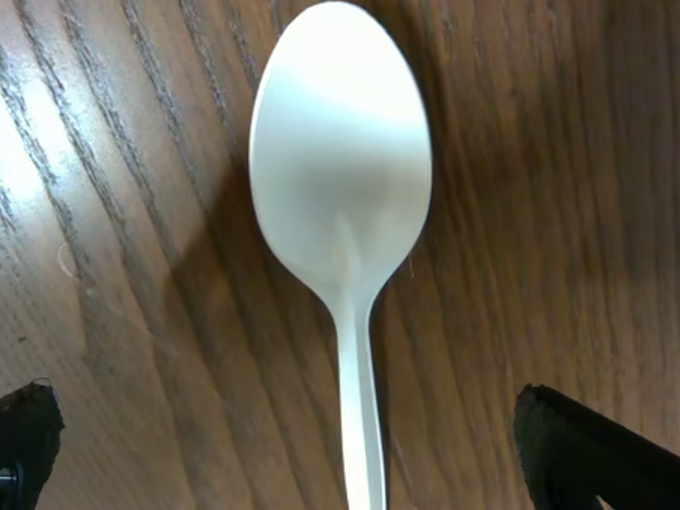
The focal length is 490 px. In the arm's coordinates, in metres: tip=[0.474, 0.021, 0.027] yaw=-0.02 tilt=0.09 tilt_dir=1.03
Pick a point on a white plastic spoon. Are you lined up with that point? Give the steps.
White plastic spoon: pixel (340, 158)
Where the gripper would land: (272, 318)
Error right in the image ≈ 0.014 m
Error up in the image ≈ 0.044 m
Image right, in the arm's axes = (cos(yaw), sin(yaw)) = (cos(-0.02), sin(-0.02)) = (1.000, -0.020)
Image up, in the arm's axes = (-sin(yaw), cos(yaw)) = (0.020, 1.000)
Move = error right * image right + error up * image up = 0.014 * (1.000, -0.020) + 0.044 * (0.020, 1.000) = (0.015, 0.044) m
New position = tip + move = (0.474, 0.021) + (0.015, 0.044) = (0.489, 0.065) m
Length of the move = sqrt(0.015^2 + 0.044^2) = 0.046 m
Lined up (within 0.02 m)? 0.046 >= 0.02, so no
